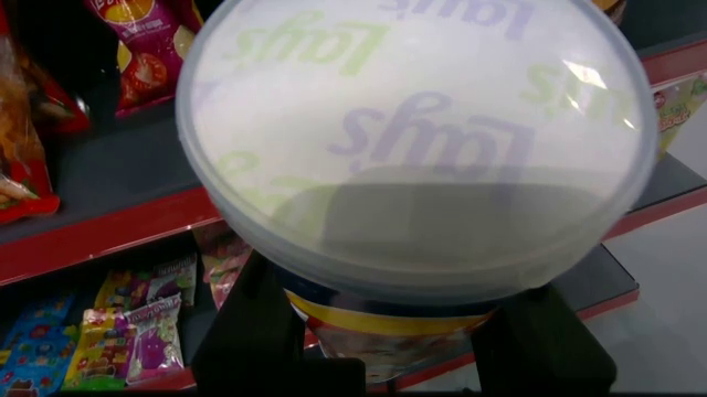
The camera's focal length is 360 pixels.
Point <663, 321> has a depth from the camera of 107.9 centimeters.
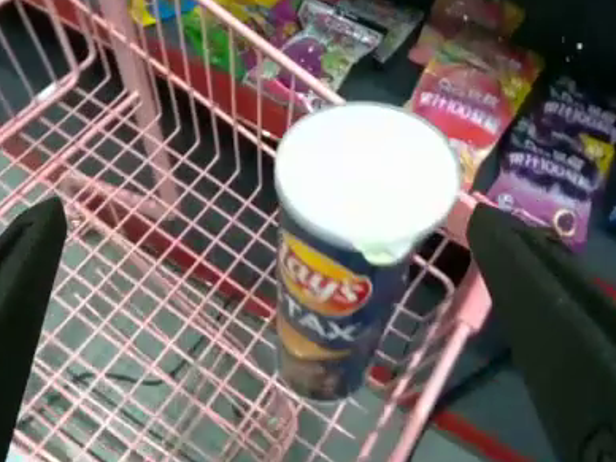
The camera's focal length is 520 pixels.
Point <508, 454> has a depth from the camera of 88.2 centimeters.
